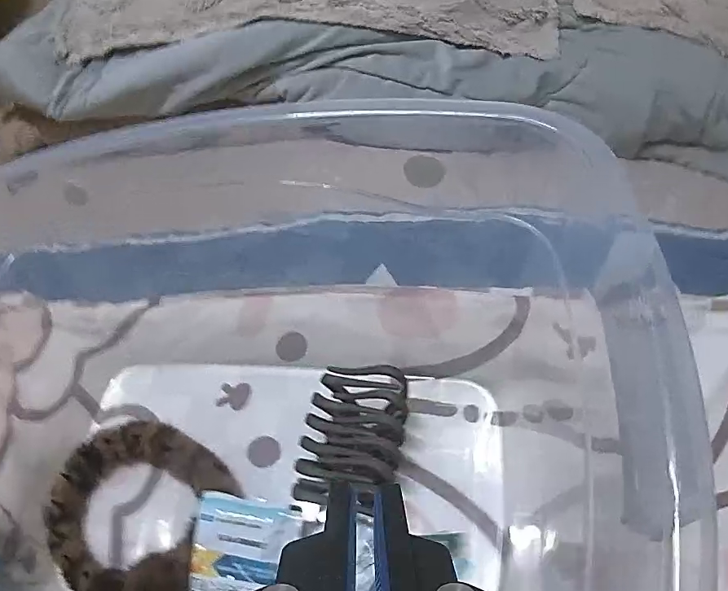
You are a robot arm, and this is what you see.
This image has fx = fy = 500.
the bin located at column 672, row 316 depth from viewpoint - 136 mm
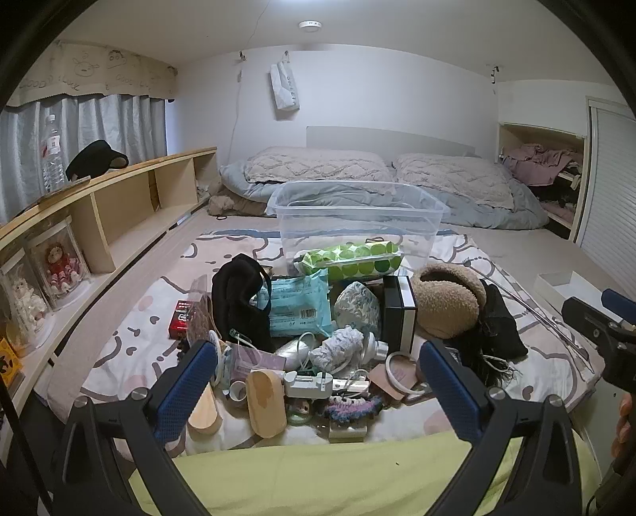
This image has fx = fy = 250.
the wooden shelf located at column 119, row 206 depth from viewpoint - 772 mm
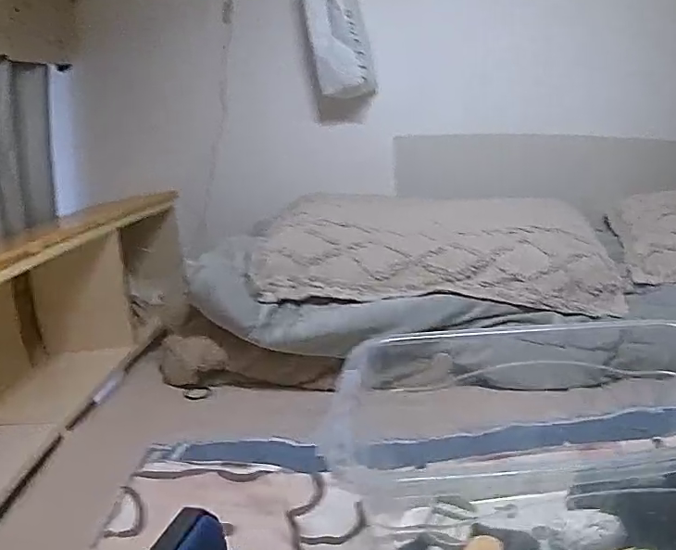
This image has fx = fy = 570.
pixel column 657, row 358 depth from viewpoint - 545 mm
